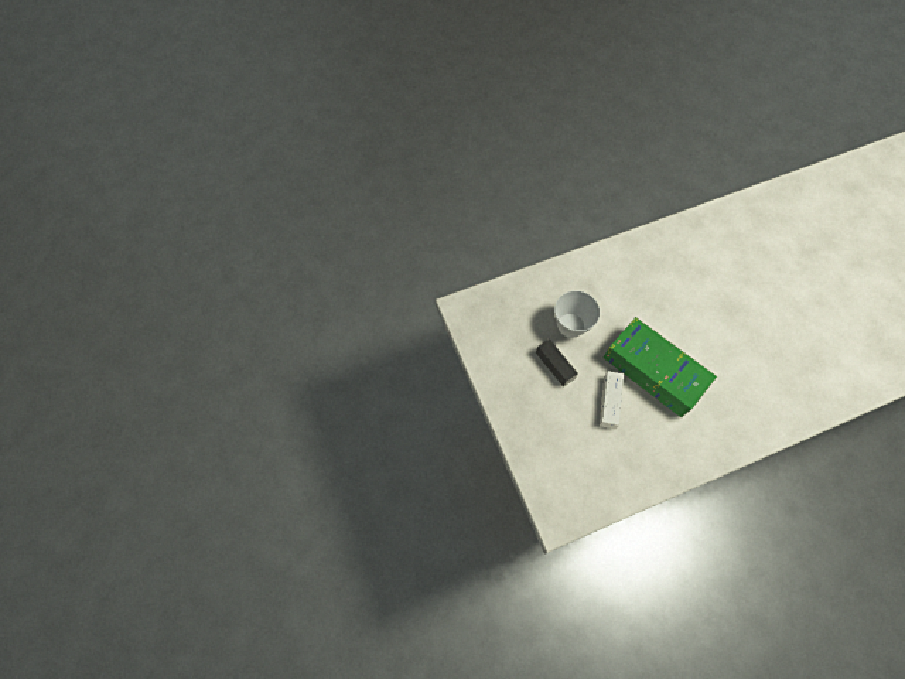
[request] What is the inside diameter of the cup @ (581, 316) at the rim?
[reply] 8.1 cm
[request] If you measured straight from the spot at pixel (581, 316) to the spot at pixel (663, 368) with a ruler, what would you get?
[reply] 18.4 cm
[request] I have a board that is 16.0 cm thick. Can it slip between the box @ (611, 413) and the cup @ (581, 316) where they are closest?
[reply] no
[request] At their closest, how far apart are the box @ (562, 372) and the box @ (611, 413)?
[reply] 5.2 cm
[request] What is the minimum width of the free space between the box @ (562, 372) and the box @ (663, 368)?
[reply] 7.0 cm
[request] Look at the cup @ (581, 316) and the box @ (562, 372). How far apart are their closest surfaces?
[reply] 2.8 cm
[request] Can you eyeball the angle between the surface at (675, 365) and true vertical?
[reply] 90°
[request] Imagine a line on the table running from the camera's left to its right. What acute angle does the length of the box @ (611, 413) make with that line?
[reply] 79°
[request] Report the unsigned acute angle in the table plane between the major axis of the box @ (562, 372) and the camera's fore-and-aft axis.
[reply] 35°
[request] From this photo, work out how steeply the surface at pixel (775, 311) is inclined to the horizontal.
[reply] 0°
